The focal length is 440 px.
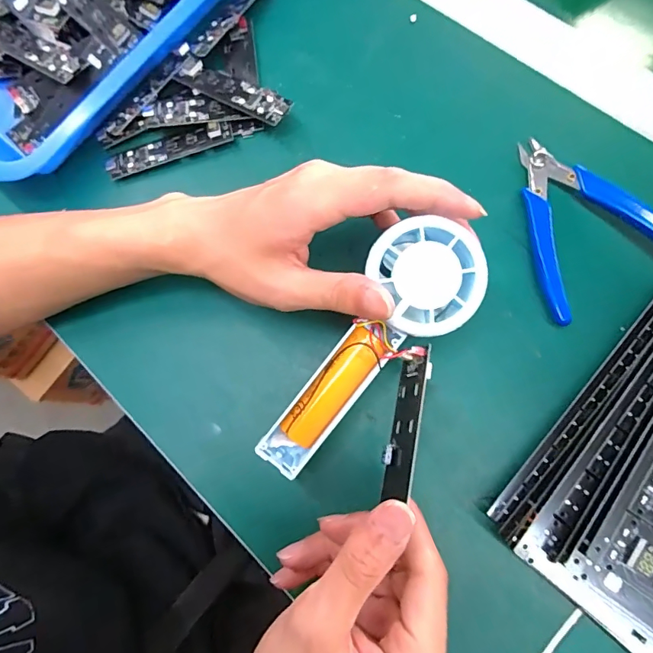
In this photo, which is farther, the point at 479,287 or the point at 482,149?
the point at 482,149

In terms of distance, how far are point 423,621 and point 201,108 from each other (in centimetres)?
32.4

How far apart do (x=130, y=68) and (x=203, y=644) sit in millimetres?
417

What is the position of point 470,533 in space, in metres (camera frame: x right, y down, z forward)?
(0.077, 0.110, 0.234)

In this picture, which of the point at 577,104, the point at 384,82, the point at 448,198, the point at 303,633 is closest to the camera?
the point at 303,633

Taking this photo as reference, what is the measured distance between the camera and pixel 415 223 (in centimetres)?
20.9

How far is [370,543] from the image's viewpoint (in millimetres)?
177

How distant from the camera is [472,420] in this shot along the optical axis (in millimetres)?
249

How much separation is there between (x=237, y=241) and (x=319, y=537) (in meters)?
0.150

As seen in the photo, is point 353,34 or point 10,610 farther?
point 353,34

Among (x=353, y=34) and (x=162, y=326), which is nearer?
(x=162, y=326)

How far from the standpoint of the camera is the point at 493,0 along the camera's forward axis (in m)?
0.316

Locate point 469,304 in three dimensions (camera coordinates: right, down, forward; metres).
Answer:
(0.069, -0.011, 0.212)

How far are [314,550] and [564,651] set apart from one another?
139 mm

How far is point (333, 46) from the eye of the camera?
0.320 meters

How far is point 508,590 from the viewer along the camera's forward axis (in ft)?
0.742

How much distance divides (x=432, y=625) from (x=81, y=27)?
402 millimetres

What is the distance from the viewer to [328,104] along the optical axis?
317 millimetres

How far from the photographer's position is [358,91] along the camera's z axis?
1.031ft

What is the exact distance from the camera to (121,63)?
0.296 m

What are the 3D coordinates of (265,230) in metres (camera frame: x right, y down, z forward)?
(-0.029, -0.045, 0.206)

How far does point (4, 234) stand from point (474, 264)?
0.263 meters

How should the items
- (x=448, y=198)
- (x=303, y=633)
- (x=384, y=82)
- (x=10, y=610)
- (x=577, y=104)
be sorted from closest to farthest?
(x=303, y=633), (x=448, y=198), (x=10, y=610), (x=577, y=104), (x=384, y=82)
